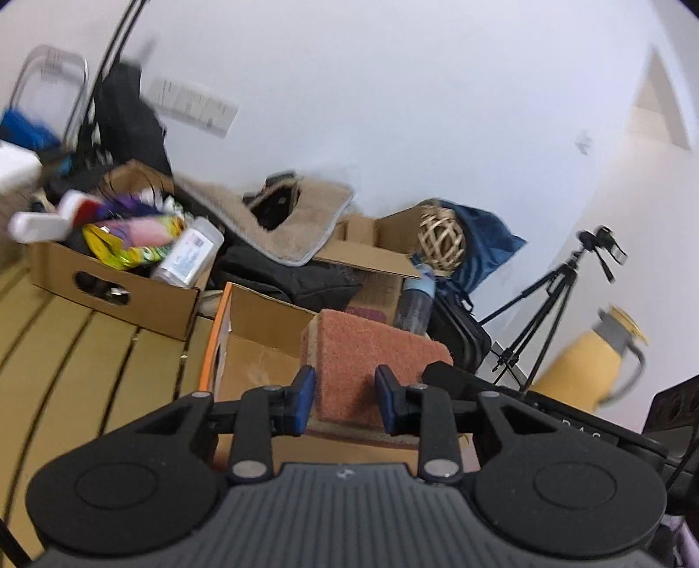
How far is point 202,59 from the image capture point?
2.081ft

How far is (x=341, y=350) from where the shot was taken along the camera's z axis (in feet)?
0.523

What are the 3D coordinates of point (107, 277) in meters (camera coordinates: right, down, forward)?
(-0.239, -0.008, 0.259)

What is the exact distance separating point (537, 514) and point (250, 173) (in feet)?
2.984

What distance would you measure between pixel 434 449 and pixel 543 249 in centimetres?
145.3

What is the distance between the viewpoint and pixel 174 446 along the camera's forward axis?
2.38 inches

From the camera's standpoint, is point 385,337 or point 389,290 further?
point 389,290

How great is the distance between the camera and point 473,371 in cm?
55.3

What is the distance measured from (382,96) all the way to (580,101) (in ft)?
2.927

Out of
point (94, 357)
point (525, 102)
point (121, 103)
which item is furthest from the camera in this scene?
point (525, 102)

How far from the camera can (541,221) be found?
1.168 m

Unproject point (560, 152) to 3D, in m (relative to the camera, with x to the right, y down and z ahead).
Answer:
(0.837, -0.528, 1.030)

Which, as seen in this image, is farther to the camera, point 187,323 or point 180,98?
point 180,98

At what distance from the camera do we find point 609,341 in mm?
441

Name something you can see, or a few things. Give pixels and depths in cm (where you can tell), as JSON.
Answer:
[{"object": "yellow jug", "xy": [591, 362], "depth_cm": 44.7}, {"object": "wicker ball", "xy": [442, 240], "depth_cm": 88.9}, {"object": "slatted wooden table", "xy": [87, 349], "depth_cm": 23.5}, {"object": "thick reddish-brown sponge", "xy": [367, 362]}, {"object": "tripod", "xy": [562, 283], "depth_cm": 94.9}]

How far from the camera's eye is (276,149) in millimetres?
814

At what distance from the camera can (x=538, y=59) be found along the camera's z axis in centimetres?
81.7

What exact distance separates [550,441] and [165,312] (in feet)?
1.107
